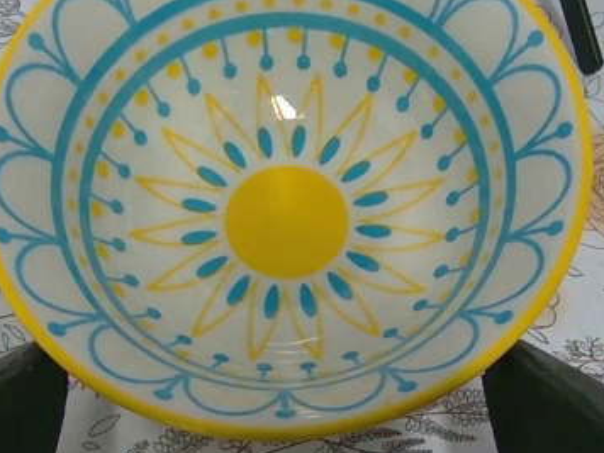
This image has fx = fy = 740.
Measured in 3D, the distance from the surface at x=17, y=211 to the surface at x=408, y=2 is 9 cm.
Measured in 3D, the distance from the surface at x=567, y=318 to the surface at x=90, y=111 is 14 cm.
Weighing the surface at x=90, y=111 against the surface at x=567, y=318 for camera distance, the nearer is the surface at x=90, y=111.
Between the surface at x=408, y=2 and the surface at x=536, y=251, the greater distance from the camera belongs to the surface at x=408, y=2.
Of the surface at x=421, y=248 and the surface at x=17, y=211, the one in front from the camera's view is the surface at x=17, y=211.
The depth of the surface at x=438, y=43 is 16 cm.
